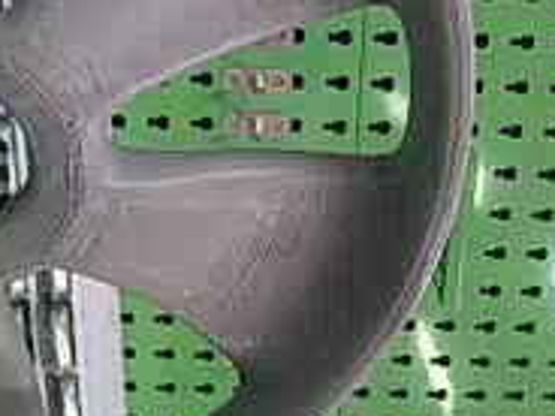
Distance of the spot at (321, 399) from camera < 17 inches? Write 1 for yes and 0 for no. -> 1
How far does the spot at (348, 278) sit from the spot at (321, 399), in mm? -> About 44 millimetres.
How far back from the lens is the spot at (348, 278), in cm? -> About 23.1 centimetres.
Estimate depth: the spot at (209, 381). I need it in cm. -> About 84.5 centimetres.
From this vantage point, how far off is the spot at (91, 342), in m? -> About 0.685 metres.
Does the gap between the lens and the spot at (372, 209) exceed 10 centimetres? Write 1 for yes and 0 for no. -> 1
